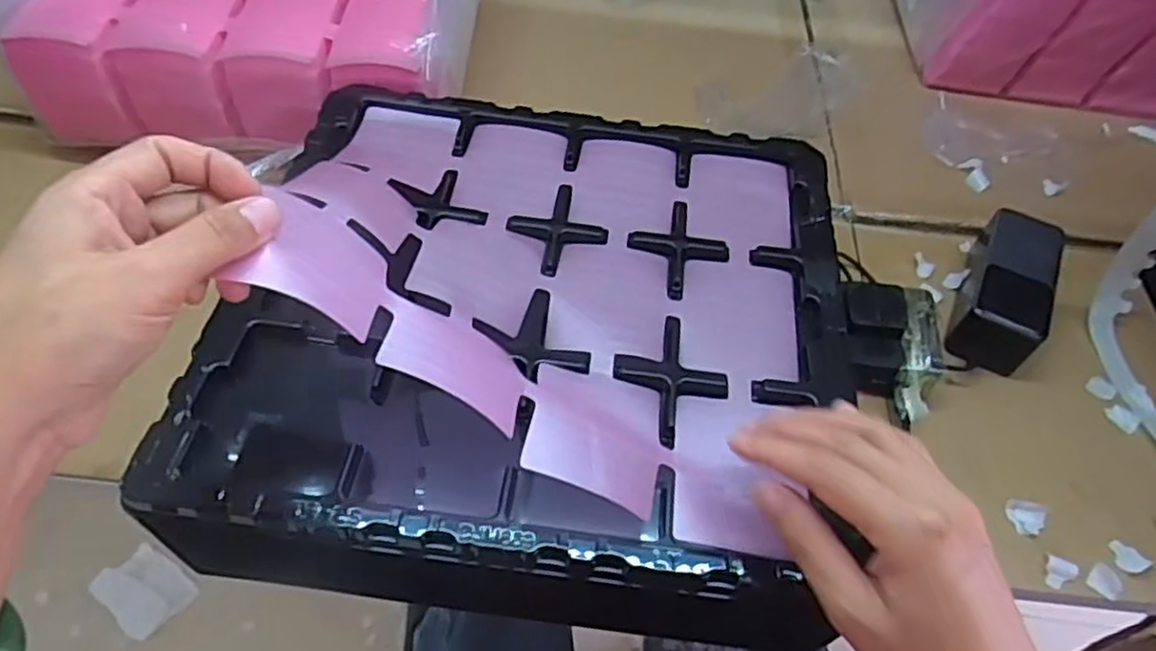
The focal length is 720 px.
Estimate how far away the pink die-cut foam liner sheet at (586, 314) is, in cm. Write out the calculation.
Edges: (222, 277), (796, 358)
Real size ≈ 33.1 cm
Size in pixels = sqrt((796 - 222)^2 + (358 - 277)^2) = 580 px
Distance from the camera = focal length * real size / size in pixels = 720 * 33.1 / 580 = 41.1 cm
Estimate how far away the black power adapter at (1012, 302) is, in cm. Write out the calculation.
Edges: (1032, 216), (986, 371)
Real size ≈ 12.8 cm
Size in pixels = sqrt((1032 - 986)^2 + (371 - 216)^2) = 162 px
Distance from the camera = focal length * real size / size in pixels = 720 * 12.8 / 162 = 56.9 cm
